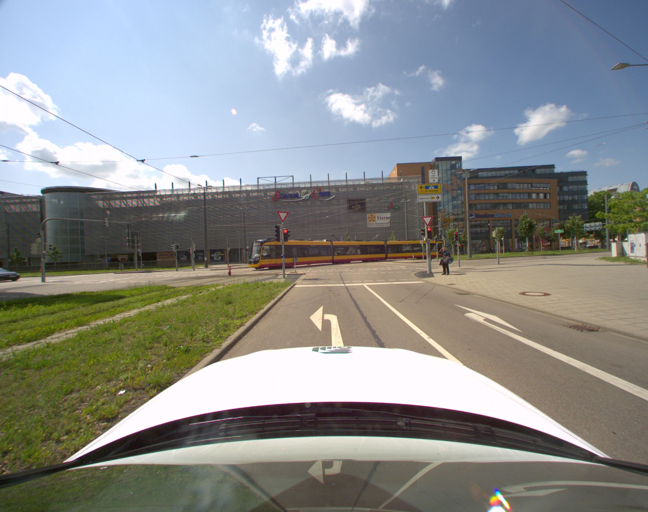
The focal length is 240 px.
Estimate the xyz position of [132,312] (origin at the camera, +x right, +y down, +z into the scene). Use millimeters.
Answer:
(-5550, 1618, 6853)

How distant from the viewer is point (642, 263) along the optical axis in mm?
13959

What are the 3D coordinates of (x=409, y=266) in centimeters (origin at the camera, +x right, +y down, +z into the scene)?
(834, 122, 2492)

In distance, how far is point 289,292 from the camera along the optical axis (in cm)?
1015

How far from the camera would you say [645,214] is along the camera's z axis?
18.8m

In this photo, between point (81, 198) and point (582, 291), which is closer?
point (582, 291)

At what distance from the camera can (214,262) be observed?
7337cm

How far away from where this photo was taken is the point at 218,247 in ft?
240

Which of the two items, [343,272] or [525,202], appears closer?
[343,272]

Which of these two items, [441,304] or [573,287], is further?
[573,287]

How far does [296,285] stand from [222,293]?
373 cm

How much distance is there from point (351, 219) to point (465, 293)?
6369 centimetres

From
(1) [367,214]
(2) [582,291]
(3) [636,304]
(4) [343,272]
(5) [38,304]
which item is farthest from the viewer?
(1) [367,214]

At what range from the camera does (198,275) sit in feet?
73.6

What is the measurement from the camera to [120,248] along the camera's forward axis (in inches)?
2905

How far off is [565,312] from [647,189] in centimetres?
2509

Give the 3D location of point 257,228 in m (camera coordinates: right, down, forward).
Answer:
(-21.23, -7.62, 72.40)

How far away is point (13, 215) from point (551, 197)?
563 ft

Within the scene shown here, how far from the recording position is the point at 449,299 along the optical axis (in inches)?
312

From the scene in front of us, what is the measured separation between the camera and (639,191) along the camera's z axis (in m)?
20.0

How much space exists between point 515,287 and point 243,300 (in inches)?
388

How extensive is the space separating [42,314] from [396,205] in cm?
7179

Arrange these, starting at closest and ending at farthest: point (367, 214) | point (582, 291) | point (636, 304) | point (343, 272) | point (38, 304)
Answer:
point (636, 304), point (582, 291), point (38, 304), point (343, 272), point (367, 214)
